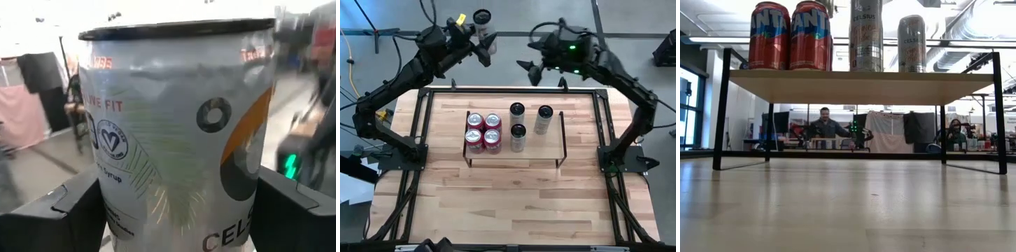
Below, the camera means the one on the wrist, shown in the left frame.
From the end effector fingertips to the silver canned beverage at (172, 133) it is 2.1in.
